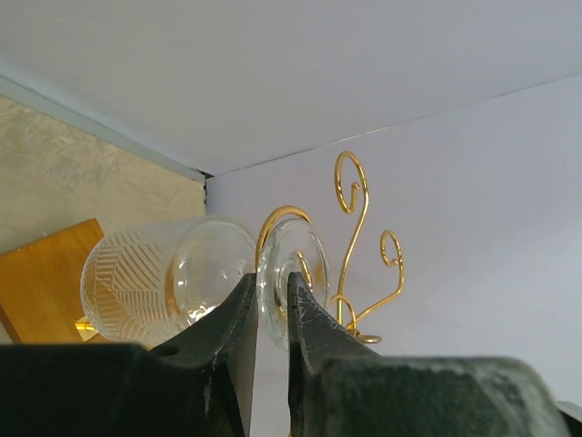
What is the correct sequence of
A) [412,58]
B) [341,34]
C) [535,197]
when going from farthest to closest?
[535,197] > [412,58] > [341,34]

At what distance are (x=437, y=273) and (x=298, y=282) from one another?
47.5 centimetres

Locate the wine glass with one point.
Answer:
(160,277)

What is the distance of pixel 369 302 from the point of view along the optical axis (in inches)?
22.57

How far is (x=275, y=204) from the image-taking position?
675mm

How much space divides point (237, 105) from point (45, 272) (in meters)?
0.312

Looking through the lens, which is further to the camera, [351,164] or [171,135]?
[351,164]

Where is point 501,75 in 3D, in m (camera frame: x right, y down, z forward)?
(0.299, -0.204, 0.510)

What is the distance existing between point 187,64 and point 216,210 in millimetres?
338

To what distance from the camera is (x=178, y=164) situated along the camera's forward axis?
25.45 inches

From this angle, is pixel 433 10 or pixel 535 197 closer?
pixel 433 10

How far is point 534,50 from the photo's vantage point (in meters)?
0.463

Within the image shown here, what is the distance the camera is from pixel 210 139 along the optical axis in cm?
59.8

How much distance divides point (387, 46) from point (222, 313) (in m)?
0.426

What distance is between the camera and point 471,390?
1.22 inches

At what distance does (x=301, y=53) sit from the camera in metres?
0.427

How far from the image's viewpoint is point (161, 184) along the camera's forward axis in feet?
1.924

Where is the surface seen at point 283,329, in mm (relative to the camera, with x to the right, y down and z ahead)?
(-3, 45, 148)
